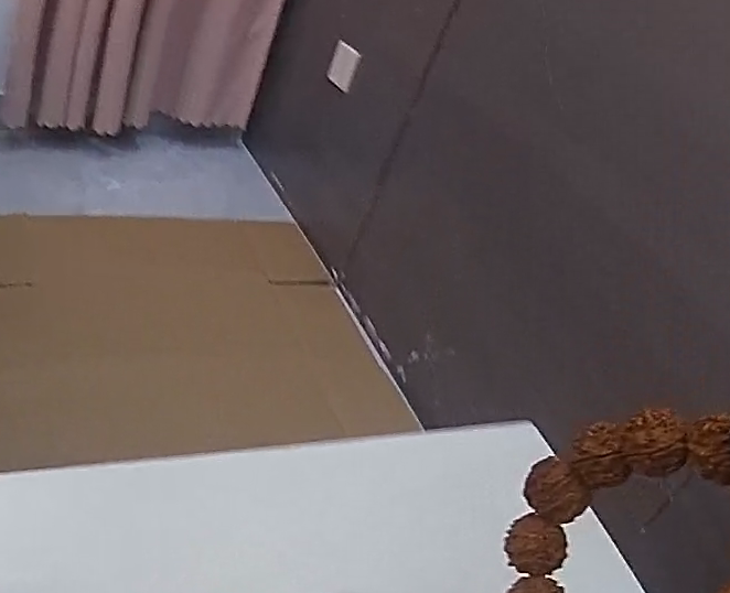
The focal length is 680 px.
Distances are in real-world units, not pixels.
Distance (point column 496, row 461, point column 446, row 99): 0.83 metres.
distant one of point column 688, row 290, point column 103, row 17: Point column 103, row 17.
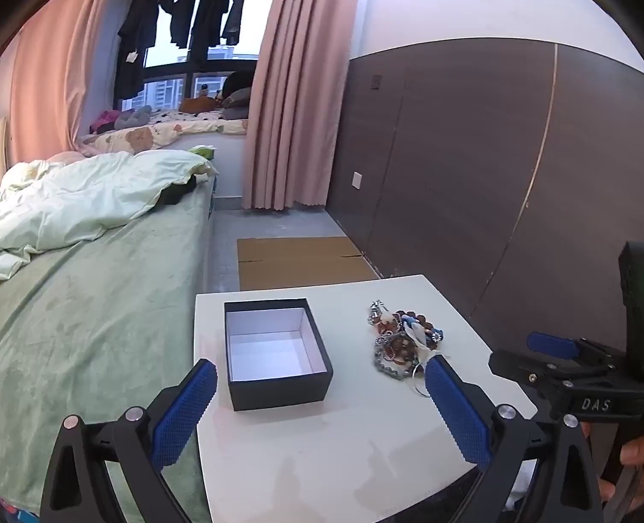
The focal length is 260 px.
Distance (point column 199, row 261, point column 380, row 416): 0.47 metres.
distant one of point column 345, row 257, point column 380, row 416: Point column 345, row 257.
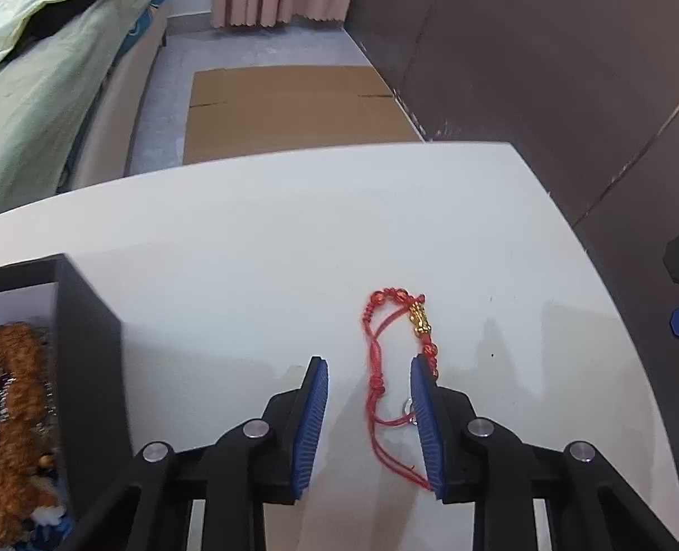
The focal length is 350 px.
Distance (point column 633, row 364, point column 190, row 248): 0.29 metres.
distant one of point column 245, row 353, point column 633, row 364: Point column 633, row 364.
